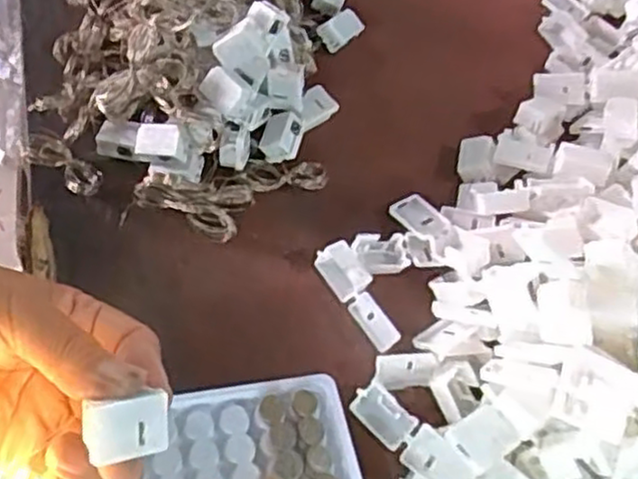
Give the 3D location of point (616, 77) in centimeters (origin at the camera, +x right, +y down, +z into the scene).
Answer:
(17.0, -9.8, 45.6)

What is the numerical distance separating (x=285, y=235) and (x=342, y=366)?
72 mm

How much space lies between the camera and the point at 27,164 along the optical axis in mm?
369

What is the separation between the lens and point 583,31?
50.6cm

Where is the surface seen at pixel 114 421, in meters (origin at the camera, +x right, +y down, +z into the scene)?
(-0.066, 0.058, 0.230)

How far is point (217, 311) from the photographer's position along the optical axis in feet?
1.194

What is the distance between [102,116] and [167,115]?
0.047 meters

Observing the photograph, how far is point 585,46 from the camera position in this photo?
0.501 meters

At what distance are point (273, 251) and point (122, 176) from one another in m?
0.093

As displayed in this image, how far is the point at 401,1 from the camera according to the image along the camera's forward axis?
1.660 feet

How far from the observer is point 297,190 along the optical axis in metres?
0.403

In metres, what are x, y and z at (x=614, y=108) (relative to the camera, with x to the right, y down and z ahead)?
(0.161, -0.077, 0.439)

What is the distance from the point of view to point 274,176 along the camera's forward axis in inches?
15.87

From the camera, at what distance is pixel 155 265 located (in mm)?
365

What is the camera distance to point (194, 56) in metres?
0.388

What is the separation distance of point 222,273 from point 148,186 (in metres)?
0.061

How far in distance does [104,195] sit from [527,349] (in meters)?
0.216

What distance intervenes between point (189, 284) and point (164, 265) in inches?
0.64
